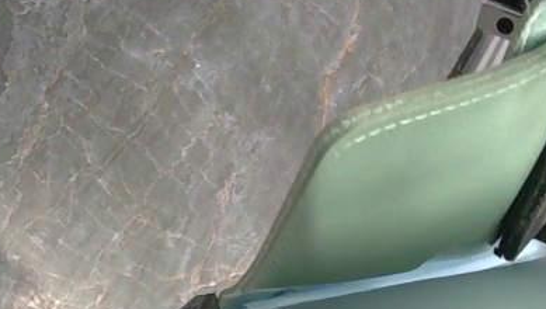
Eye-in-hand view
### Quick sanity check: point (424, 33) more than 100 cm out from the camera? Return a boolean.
false

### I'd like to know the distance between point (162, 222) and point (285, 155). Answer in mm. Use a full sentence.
The actual distance between point (162, 222) and point (285, 155) is close to 117 mm.

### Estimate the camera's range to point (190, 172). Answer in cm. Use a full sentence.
Seen from the camera, point (190, 172) lies at a depth of 38.0 cm.

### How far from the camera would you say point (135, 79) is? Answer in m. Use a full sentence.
The z-distance from the camera to point (135, 79) is 0.357 m.

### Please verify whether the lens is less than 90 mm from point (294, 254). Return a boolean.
false

